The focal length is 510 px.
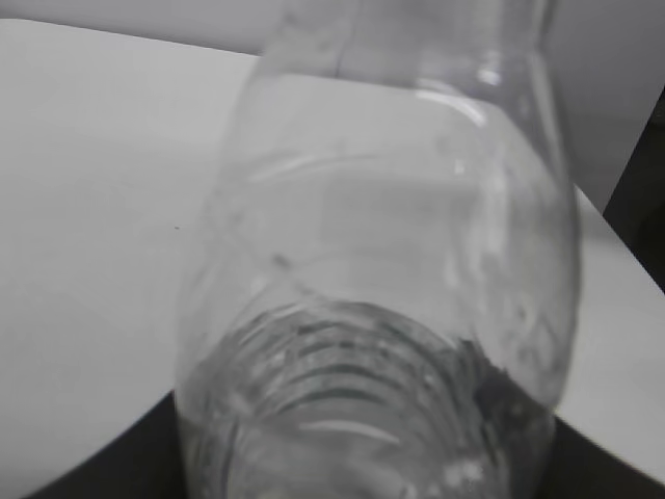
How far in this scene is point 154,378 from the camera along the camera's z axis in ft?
0.590

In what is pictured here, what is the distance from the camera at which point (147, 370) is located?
0.182m

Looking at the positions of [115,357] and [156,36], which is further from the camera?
[156,36]

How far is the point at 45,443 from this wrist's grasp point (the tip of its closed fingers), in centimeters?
9.6

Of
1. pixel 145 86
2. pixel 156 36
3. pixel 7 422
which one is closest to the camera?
pixel 7 422

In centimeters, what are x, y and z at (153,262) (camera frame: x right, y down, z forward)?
(-8.2, 1.4, 23.4)

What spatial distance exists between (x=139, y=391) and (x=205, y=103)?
28.5 centimetres

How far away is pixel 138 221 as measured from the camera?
0.846 ft

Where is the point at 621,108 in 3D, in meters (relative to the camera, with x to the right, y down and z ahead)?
(0.338, -0.145, 0.604)

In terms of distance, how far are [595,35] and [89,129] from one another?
1.695 feet

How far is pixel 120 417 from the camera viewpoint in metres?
0.164

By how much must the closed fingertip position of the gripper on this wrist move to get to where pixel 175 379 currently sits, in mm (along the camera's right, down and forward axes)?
(-59, 17, 62)

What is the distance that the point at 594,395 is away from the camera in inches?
8.13

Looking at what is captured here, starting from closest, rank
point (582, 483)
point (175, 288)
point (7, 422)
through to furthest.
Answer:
point (582, 483), point (7, 422), point (175, 288)

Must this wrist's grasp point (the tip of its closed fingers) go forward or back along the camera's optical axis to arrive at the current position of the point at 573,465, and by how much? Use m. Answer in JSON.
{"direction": "back", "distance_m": 0.047}

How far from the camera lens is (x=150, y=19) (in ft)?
1.839

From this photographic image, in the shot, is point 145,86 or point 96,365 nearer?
point 96,365

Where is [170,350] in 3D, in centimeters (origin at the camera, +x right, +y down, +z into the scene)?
(-6.1, 4.4, 19.2)

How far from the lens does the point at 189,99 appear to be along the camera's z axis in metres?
0.409

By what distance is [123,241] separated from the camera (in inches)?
9.52

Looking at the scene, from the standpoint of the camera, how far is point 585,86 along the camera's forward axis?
589mm

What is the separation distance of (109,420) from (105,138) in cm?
21.6

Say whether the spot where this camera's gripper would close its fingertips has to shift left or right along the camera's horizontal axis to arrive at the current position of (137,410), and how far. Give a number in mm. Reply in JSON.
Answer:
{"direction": "left", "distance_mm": 66}

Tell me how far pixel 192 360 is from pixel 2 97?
0.270 metres

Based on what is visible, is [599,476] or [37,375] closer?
[599,476]

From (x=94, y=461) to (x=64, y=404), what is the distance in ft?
0.341
